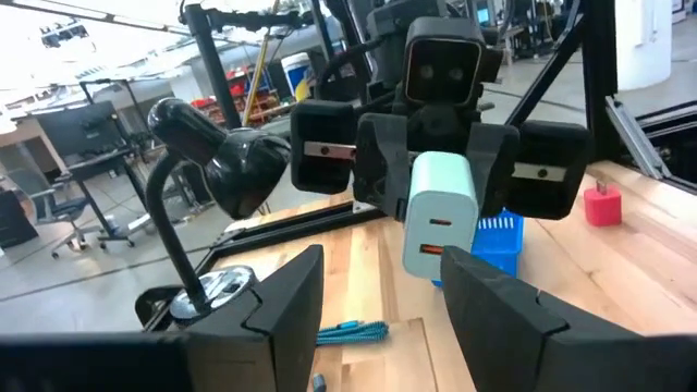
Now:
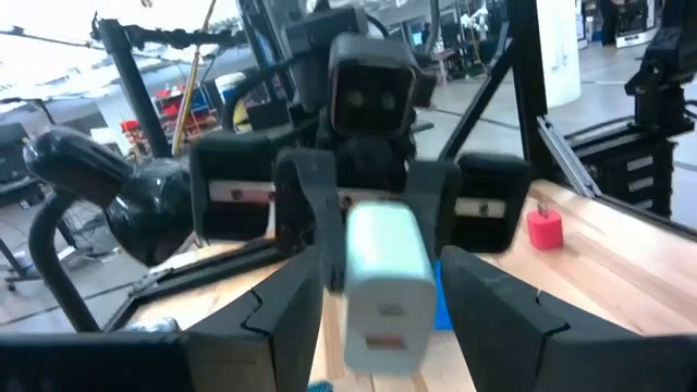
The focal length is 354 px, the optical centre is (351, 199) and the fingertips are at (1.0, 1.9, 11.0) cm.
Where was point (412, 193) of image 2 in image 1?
[471, 150]
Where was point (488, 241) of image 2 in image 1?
[544, 206]
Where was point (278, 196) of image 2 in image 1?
[358, 152]
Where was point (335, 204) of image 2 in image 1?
[404, 158]
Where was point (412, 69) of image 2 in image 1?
[478, 44]
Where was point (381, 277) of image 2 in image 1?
[433, 191]
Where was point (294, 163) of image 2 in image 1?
[373, 124]
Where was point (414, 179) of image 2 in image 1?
[475, 139]
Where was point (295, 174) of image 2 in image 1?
[373, 133]
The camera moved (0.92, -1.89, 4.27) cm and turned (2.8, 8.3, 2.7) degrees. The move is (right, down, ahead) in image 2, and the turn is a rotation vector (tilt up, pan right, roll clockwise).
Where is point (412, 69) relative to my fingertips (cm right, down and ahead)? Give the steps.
In image 1: (478, 44)
Lens distortion: small
Without the rotation = (478, 44) rotated by (-2.8, -8.3, -2.7) degrees = (414, 65)
Shift in y = 65 - 69 = -4 px, too small to triangulate
Estimated depth ≈ 18.3 cm
Right of the camera = (x - centre x) · depth / focal length = (412 - 351) · 18.3 / 354 = 3.2 cm
Down from the camera = (y - centre y) · depth / focal length = (69 - 199) · 18.3 / 354 = -6.7 cm
Offset = (right, down, depth) - fingertips = (3.2, -6.7, 18.3) - (1.0, 1.9, 11.0) = (2.2, -8.6, 7.3) cm
Would closing now pinch that exact spot? no
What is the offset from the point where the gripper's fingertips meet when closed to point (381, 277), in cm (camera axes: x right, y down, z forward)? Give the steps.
In image 1: (433, 191)
Lens distortion: small
Without the rotation = (433, 191) rotated by (-2.8, -8.3, -2.7) degrees = (380, 206)
Shift in y = 206 - 277 = -71 px
Pixels from centre = 206 - 199 = 7 px
Depth = (focal length · move down - pixels from centre · move ahead) / shift = (354 · (-1.89) - 7 · 4.27) / (-71) = (-669.06 - 29.89) / (-71) = -698.95 / (-71) = 9.8 cm
Right of the camera = (x - centre x) · depth / focal length = (381 - 351) · 9.8 / 354 = 0.8 cm
Down from the camera = (y - centre y) · depth / focal length = (277 - 199) · 9.8 / 354 = 2.2 cm
Offset = (right, down, depth) - fingertips = (0.8, 2.2, 9.8) - (1.0, 1.9, 11.0) = (-0.2, 0.3, -1.2) cm
Would closing now pinch that exact spot? yes
